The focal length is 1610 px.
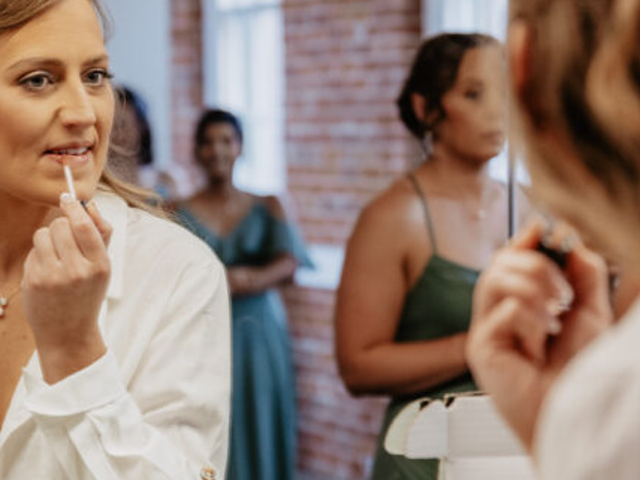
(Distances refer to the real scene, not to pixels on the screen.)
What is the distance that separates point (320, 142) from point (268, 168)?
0.46ft

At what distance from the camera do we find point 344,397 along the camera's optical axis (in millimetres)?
3550

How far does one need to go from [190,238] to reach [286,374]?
2006mm

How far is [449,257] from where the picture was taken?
2.92m

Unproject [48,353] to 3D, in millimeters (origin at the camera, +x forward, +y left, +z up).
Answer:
(1444, 244, -102)

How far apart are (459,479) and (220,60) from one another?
1779mm

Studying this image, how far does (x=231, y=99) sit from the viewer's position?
3.23 meters

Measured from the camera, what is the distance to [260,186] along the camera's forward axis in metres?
3.53

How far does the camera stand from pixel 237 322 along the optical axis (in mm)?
3710

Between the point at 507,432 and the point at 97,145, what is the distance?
1.67 ft

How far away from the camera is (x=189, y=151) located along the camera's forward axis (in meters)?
3.16

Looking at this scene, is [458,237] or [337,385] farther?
[337,385]

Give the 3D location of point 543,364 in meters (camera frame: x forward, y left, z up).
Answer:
(1.06, -0.15, -0.08)

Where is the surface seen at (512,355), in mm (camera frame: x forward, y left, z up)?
(1039, -124, -74)

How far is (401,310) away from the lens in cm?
294

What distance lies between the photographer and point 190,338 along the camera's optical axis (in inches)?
63.3

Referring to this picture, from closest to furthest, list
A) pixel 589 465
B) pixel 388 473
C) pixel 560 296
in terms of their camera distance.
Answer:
pixel 589 465, pixel 560 296, pixel 388 473

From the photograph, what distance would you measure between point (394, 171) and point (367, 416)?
1.86ft

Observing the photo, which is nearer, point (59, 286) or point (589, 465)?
point (589, 465)

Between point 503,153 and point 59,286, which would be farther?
point 503,153

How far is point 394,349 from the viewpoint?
291 centimetres

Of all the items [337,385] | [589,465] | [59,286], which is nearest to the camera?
[589,465]

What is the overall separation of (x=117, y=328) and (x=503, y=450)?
0.42m
